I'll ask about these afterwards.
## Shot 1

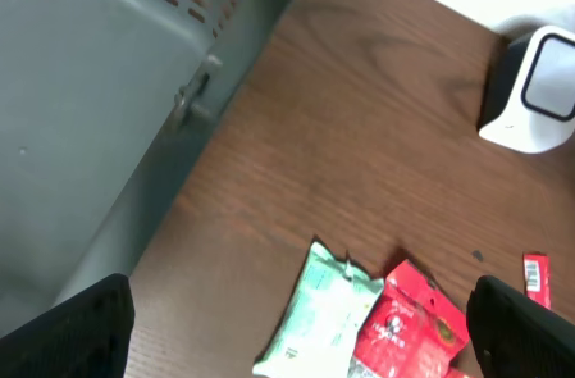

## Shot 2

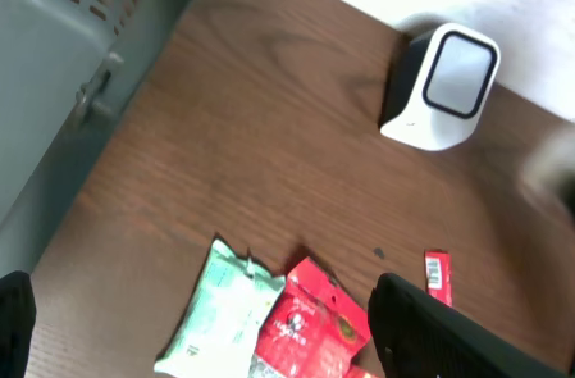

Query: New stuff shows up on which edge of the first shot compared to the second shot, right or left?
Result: left
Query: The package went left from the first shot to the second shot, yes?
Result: yes
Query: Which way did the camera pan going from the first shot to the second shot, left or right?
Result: right
